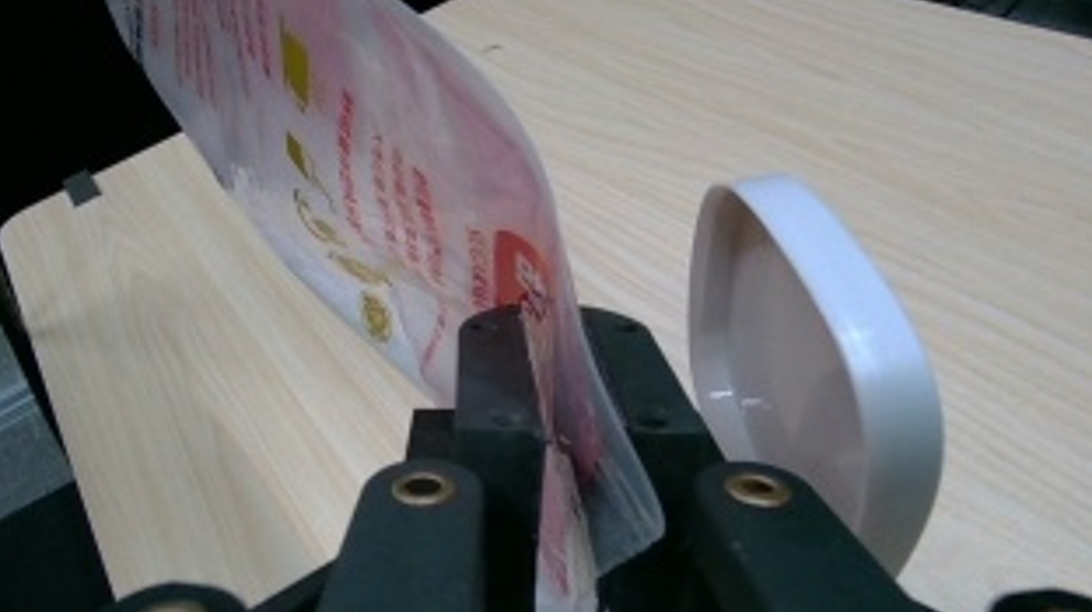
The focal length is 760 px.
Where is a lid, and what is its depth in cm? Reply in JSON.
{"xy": [866, 428], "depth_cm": 10.7}
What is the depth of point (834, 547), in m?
0.061
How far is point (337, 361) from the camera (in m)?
0.383
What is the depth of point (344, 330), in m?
0.398
